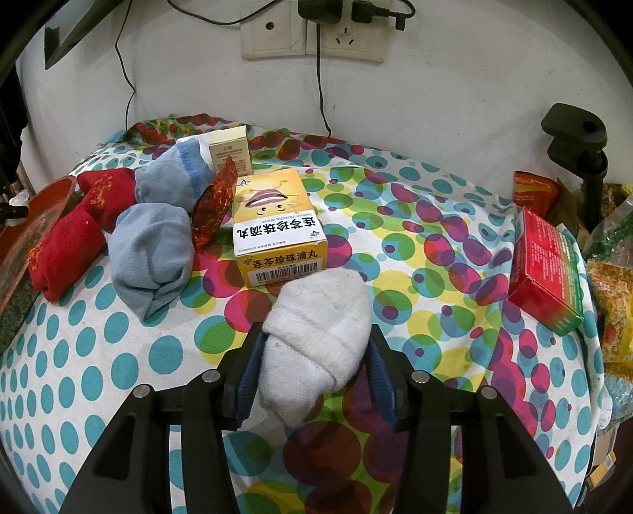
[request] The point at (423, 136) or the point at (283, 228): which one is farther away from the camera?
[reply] The point at (423, 136)
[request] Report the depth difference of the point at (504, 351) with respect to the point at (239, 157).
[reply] About -45 millimetres
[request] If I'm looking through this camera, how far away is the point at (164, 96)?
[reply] About 261 millimetres
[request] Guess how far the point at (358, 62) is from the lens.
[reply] About 184 millimetres
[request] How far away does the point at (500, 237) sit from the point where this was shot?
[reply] About 170 millimetres
